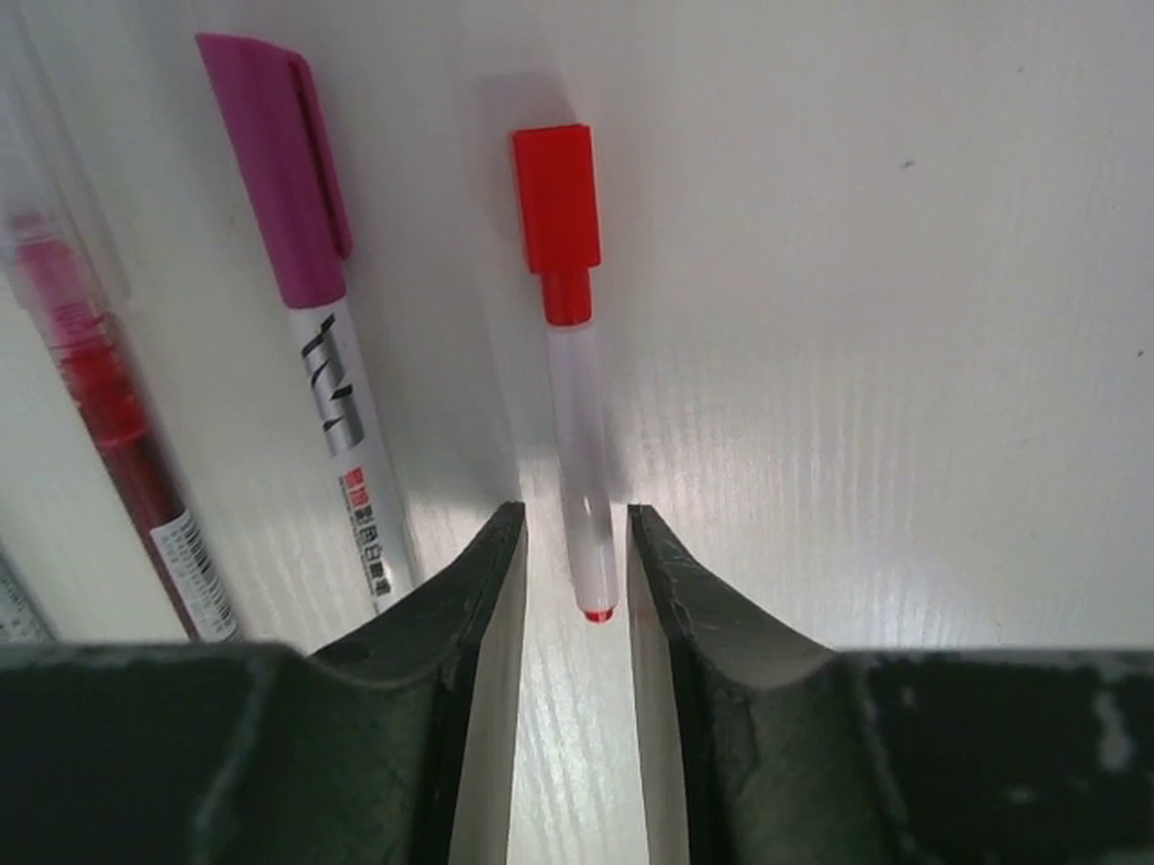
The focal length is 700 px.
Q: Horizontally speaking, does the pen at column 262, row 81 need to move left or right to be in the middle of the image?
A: Right.
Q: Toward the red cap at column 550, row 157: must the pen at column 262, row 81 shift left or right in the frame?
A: Right.
